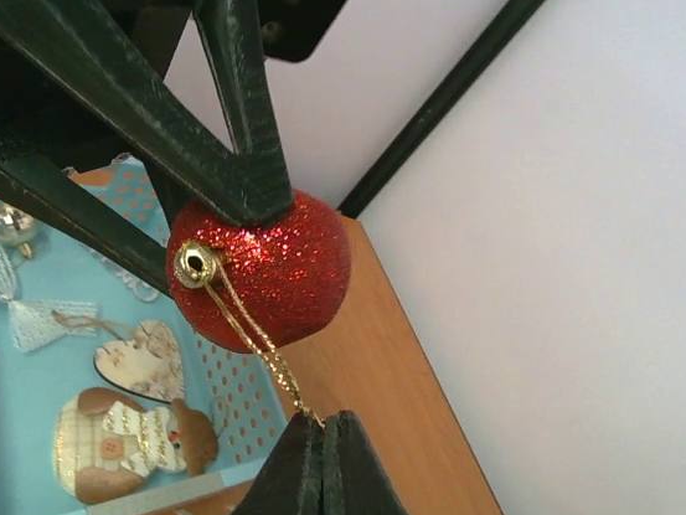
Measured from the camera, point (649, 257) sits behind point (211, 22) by 0.398m.
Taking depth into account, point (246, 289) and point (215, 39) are 0.062m apart.
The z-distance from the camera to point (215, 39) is 0.118m.
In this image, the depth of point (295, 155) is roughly 0.759m.
